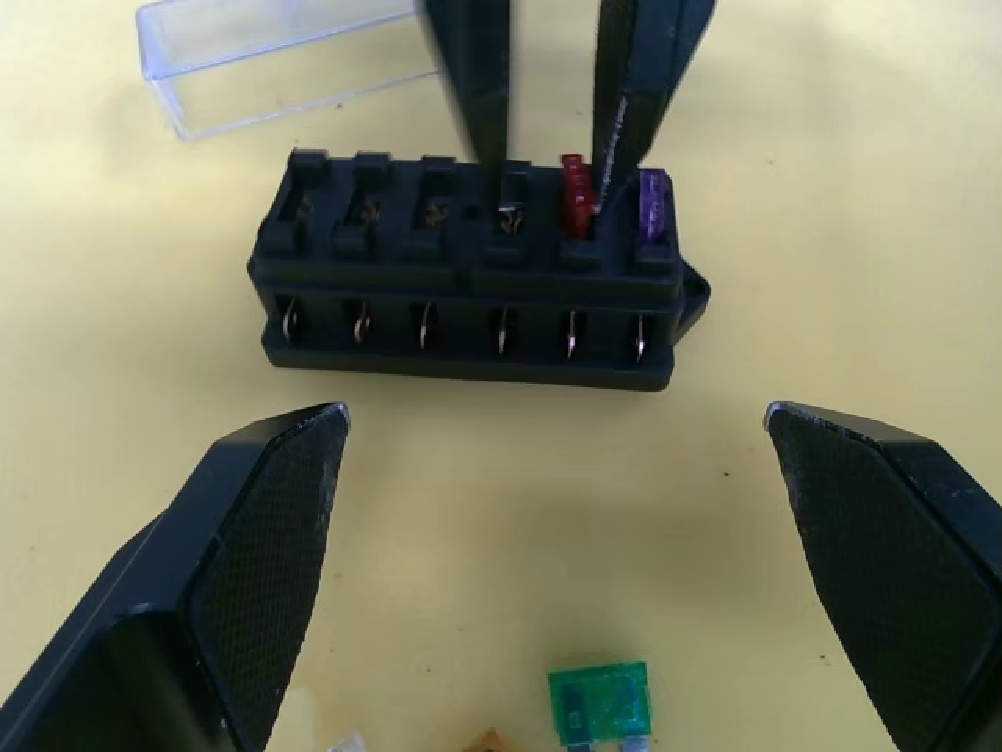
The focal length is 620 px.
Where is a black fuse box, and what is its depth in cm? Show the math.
Location: (468, 267)
Edge pixels: (253, 255), (706, 284)
Size in pixels = sqrt((706 - 253)^2 + (284 - 255)^2) = 454 px
True size: about 9.8 cm
Depth = focal length * true size / size in pixels = 620 * 9.8 / 454 = 13.4 cm
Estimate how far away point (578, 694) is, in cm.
10.4
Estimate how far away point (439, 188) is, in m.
0.135
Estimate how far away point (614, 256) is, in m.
0.122
